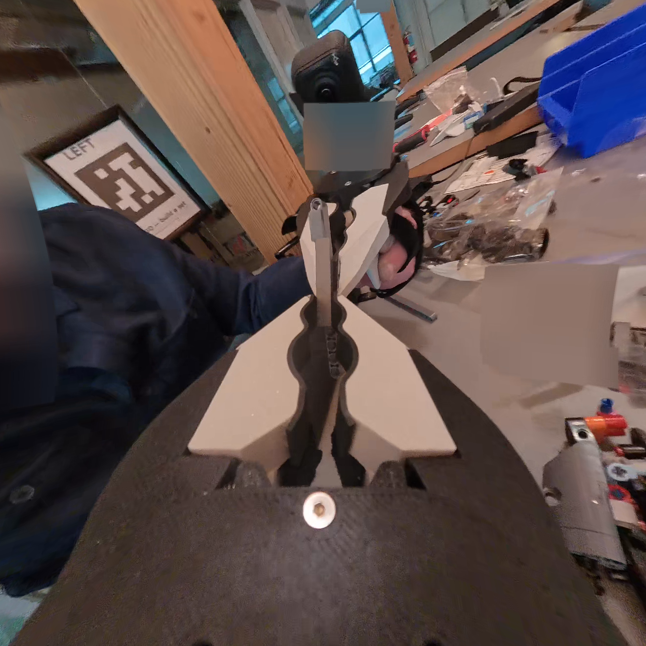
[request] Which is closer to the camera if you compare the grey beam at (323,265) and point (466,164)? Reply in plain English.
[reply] Looks like the grey beam at (323,265).
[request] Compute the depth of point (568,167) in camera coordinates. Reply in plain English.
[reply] Looks like 15 inches.
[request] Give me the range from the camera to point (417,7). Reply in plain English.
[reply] Maybe 184 inches.
